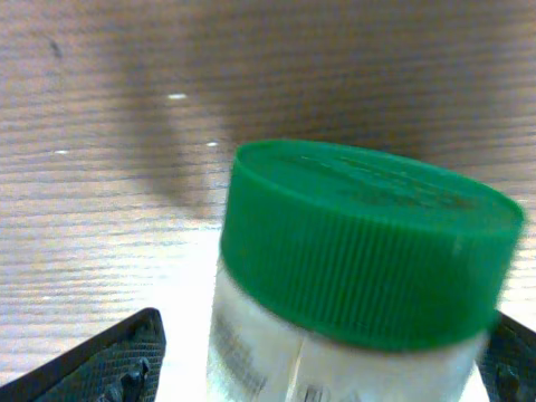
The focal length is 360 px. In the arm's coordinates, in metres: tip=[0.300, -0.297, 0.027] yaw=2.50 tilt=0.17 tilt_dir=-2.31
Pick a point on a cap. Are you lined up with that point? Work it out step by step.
Cap: pixel (370, 241)
Going straight down, the gripper lands at: (313, 271)
Gap right in the image ≈ 0.010 m
Gap up in the image ≈ 0.034 m
Image right, in the arm's axes = (cos(yaw), sin(yaw)) = (cos(2.50), sin(2.50)) = (-0.801, 0.598)
Image up, in the arm's axes = (-sin(yaw), cos(yaw)) = (-0.598, -0.801)
Move = gap right × image right + gap up × image up = 0.010 × (-0.801, 0.598) + 0.034 × (-0.598, -0.801) = (-0.028, -0.021) m
Goal = tip + move = (0.300, -0.297) + (-0.028, -0.021) = (0.272, -0.318) m
Length of the move = √((-0.028)² + (-0.021)²) = 0.035 m
Lined up (within 0.02 m)? 0.035 ≥ 0.02, so no
